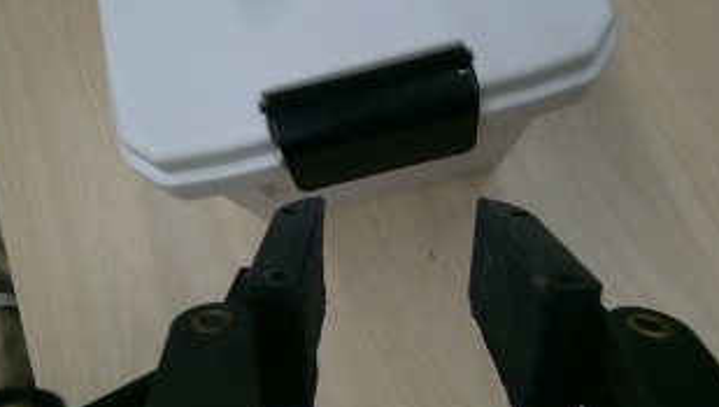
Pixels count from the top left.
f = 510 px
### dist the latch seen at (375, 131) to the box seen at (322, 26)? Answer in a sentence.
The distance is about 4.0 centimeters.

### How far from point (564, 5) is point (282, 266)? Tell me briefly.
Approximately 14.1 centimeters.

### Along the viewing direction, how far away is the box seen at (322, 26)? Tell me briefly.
16.9 centimeters.

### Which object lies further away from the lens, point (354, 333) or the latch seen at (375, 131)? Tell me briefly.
Point (354, 333), I'd say.

